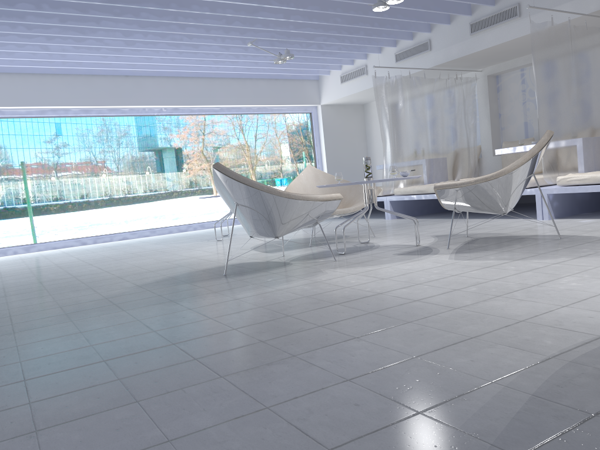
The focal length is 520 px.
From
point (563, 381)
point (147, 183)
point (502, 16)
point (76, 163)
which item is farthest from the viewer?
point (147, 183)

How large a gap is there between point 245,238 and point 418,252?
9.38 ft

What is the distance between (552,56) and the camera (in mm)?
4980

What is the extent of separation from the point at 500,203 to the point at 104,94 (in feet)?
20.2

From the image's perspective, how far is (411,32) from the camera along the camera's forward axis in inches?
291

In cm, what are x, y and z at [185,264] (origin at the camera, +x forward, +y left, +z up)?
(427, 93, -33)

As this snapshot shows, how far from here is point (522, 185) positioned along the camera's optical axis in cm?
356

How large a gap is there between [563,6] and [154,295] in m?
5.19

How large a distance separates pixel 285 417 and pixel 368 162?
308 cm

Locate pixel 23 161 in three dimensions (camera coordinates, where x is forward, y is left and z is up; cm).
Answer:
(868, 461, 105)

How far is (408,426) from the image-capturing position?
113 cm

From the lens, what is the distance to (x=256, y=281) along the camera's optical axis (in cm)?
315

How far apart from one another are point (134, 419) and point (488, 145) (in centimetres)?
738

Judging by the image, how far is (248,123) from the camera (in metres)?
10.8

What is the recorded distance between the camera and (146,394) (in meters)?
1.47

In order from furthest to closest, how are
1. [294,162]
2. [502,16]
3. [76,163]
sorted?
[294,162] > [76,163] > [502,16]

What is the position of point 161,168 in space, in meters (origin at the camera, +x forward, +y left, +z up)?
(9.88, 2.62, 1.07)

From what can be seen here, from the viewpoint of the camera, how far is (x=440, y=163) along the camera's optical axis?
7311 mm

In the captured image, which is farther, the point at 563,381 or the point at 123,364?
the point at 123,364

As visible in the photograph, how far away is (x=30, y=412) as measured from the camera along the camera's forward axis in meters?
1.42

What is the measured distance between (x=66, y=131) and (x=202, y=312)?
7.76m

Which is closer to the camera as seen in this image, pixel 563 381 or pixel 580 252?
pixel 563 381

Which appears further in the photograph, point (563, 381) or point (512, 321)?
point (512, 321)
